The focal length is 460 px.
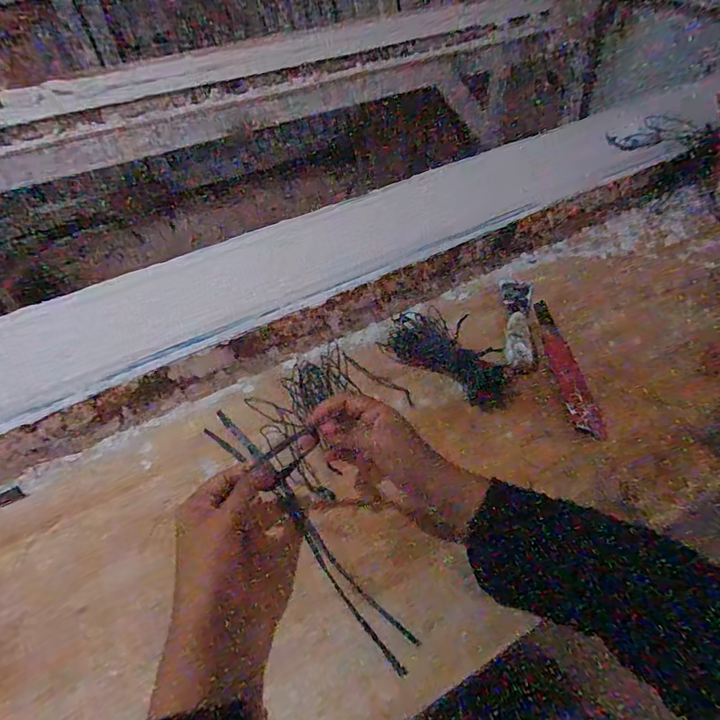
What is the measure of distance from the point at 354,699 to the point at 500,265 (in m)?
0.545

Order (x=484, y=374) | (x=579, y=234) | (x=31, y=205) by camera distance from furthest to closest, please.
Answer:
(x=31, y=205), (x=579, y=234), (x=484, y=374)

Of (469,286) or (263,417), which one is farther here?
(469,286)

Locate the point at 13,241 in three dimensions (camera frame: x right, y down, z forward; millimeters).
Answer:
(-851, -293, 1155)

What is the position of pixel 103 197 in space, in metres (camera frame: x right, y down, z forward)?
(-0.652, -0.414, 1.191)

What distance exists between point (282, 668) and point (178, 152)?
1.185 m

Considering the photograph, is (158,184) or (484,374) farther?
(158,184)

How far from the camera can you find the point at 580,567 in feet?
1.152

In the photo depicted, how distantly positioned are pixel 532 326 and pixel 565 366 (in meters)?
0.066

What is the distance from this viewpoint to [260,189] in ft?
3.920

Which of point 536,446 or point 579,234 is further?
point 579,234

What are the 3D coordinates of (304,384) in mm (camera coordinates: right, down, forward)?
(-64, 28, 535)

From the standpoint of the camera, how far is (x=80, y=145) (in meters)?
1.124

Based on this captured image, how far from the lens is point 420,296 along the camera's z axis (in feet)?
2.042

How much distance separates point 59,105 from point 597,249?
1.233 meters

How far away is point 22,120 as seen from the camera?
109.3 cm

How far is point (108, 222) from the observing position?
4.013 ft

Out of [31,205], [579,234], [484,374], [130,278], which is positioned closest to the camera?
[484,374]

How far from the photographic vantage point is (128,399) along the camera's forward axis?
20.18 inches

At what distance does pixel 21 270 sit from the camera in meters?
1.192

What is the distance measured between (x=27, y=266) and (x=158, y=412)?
3.143 feet

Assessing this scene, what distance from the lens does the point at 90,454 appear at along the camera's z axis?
19.33 inches

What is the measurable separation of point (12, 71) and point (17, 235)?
1.279 ft
